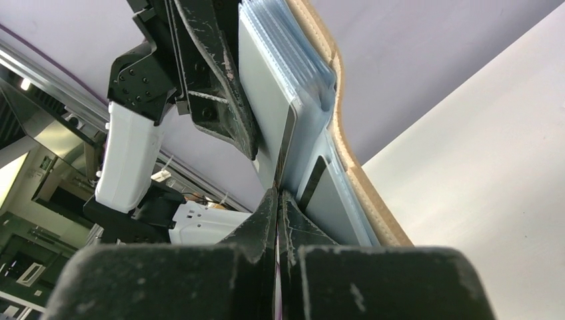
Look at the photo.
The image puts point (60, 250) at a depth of 411.9 cm.
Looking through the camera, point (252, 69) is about 12.3 cm away.
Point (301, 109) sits 9.4 cm from the camera.
